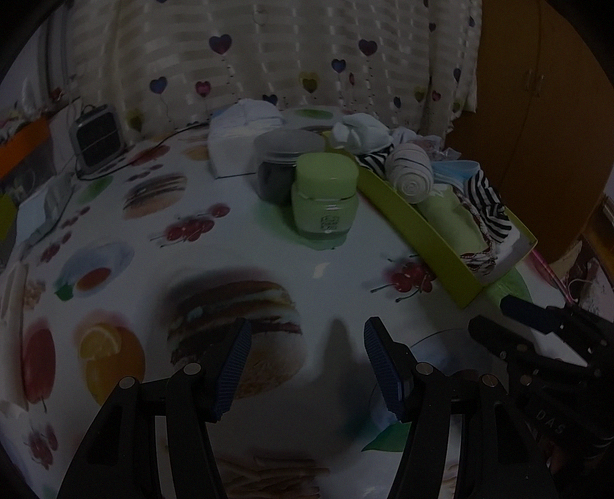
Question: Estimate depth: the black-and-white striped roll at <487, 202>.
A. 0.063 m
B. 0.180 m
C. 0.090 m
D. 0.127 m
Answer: B

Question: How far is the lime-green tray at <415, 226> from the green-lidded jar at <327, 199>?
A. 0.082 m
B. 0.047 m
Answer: A

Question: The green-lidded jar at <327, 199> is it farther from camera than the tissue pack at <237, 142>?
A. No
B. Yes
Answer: A

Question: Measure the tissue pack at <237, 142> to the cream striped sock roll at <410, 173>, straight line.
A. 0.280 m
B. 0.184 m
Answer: B

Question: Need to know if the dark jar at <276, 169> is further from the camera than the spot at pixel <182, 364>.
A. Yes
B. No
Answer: A

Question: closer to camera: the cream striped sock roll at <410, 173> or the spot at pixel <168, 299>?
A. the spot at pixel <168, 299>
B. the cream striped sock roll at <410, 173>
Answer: A

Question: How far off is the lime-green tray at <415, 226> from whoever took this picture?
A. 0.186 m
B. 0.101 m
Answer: A

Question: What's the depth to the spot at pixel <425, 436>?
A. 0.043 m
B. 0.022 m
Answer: A

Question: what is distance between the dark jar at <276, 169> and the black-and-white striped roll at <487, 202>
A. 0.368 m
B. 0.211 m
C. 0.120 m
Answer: B

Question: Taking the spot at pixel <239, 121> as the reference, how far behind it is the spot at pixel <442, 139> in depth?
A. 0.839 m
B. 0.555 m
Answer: B

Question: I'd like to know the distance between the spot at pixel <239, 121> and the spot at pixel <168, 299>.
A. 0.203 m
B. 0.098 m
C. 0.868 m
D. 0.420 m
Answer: A

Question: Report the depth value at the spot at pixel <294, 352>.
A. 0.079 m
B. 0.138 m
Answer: B

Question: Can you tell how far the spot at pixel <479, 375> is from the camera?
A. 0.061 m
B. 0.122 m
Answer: B

